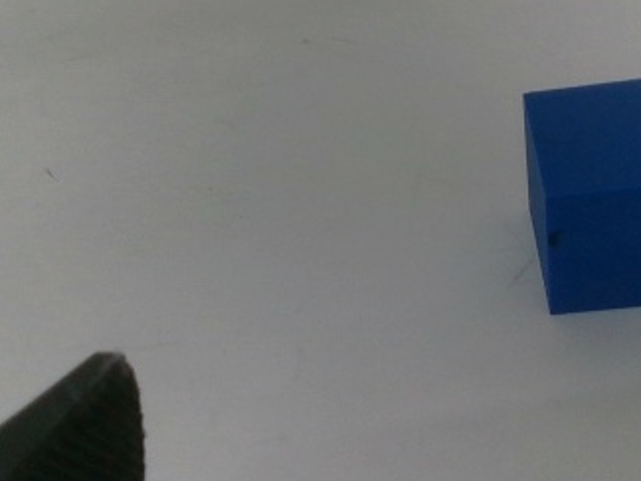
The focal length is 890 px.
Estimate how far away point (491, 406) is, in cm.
26.0
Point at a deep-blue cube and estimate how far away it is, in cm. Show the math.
Position in the image: (628, 165)
Endpoints: (620, 82), (640, 304)
Apparent size = sqrt((640 - 620)**2 + (304 - 82)**2) = 223 px
Actual size ~ 6.9 cm
Distance = focal length * actual size / apparent size = 890 * 6.9 / 223 = 27.5 cm
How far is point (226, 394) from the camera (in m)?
0.277
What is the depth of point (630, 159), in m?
0.255
